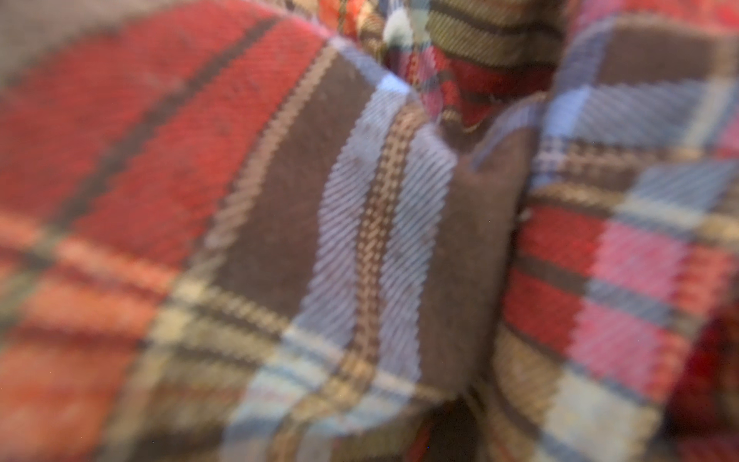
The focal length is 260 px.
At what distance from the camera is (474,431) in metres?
0.061

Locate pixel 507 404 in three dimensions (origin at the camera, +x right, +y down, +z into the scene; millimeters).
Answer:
(28, 34, 53)

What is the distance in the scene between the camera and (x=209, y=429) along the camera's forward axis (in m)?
0.049

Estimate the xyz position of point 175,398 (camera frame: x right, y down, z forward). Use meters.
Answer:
(-0.034, 0.028, 0.044)

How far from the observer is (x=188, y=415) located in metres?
0.047

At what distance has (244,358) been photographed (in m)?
0.046

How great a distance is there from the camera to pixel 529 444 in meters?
0.049

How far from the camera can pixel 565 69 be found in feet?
0.166

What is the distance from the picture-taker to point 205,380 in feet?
0.150

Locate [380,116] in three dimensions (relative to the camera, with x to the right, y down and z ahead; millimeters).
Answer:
(2, -22, 57)

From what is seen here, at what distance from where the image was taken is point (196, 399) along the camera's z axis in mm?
46

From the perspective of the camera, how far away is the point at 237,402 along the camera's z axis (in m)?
0.049
